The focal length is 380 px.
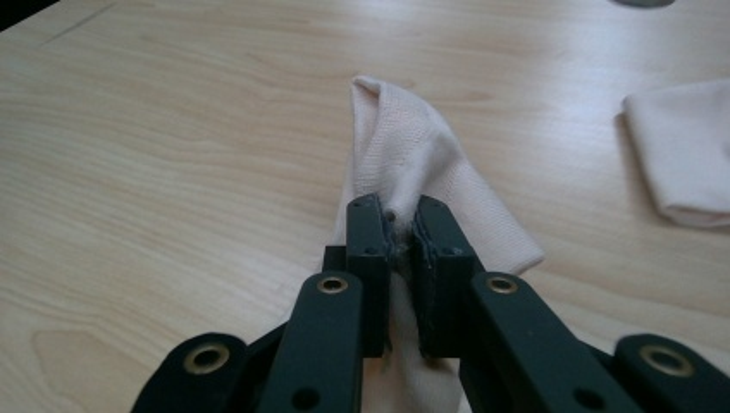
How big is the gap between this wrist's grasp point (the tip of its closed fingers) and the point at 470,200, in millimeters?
32

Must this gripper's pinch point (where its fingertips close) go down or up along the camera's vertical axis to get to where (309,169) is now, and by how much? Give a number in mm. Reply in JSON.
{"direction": "up", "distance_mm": 27}

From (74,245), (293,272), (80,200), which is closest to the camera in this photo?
(293,272)

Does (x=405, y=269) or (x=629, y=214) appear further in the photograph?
(x=629, y=214)

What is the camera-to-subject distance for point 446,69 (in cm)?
25.6

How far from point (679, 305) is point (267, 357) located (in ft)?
0.530

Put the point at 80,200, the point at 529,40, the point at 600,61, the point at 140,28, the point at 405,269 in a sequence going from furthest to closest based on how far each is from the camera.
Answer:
the point at 140,28 > the point at 529,40 > the point at 600,61 > the point at 80,200 > the point at 405,269

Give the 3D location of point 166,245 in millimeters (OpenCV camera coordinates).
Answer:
(-99, 20, 187)

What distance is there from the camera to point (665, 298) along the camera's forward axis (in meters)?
0.147

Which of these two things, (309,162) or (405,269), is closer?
(405,269)

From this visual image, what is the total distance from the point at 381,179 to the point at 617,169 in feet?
0.456

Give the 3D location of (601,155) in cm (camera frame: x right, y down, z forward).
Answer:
(12.5, -2.6, 19.5)

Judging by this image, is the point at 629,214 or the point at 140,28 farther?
the point at 140,28

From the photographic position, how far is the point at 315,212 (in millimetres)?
191

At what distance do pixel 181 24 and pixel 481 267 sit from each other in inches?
14.50

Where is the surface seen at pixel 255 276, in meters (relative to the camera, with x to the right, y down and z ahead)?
(-0.050, 0.032, 0.171)

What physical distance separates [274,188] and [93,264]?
96 mm

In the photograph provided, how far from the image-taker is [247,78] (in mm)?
273

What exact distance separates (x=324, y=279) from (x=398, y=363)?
33 millimetres

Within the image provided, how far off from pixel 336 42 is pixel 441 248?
0.258m

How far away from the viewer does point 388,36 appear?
0.290 m

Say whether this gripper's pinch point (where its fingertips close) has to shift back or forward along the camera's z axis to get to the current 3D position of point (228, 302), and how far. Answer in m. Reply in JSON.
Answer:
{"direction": "forward", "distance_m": 0.052}

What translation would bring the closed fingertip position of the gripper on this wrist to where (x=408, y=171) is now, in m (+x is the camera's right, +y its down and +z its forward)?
(0.006, -0.018, 0.009)

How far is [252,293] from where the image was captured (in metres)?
0.166

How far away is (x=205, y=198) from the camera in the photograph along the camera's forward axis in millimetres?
204

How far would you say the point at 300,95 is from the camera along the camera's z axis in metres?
0.254

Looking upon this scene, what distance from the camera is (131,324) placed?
16.2cm
